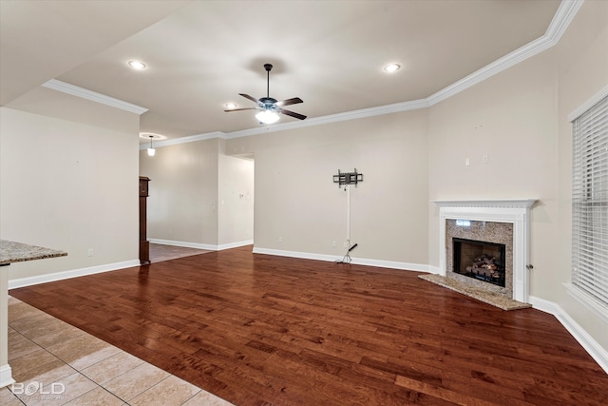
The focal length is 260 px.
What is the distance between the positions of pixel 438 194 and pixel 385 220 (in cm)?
107

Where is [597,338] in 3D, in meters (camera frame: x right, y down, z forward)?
(2.36, 1.09, 2.13)

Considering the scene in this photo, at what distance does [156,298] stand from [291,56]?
3.55 m

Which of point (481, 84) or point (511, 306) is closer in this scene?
point (511, 306)

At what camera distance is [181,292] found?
3688 millimetres

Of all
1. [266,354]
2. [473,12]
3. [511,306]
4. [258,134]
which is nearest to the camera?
[266,354]

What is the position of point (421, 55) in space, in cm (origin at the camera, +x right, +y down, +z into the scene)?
(149, -186, 336)

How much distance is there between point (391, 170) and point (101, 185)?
5314mm

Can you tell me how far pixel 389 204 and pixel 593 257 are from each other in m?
2.98

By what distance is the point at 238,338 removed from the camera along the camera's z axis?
241cm

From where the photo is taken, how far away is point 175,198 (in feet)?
25.5

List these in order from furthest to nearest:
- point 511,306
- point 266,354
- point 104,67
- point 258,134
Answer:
point 258,134, point 104,67, point 511,306, point 266,354

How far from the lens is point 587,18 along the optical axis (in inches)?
90.9

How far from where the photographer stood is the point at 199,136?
7.25m

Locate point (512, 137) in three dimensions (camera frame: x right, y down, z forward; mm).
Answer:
(2653, -834, 3371)

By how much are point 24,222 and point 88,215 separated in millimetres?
787

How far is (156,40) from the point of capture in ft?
9.79

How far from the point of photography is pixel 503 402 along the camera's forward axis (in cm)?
165

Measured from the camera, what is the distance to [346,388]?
1.78 m

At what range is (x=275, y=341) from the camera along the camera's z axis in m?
2.37

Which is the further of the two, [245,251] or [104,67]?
[245,251]

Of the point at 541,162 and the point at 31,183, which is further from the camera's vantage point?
the point at 31,183

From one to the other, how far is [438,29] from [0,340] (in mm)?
4594
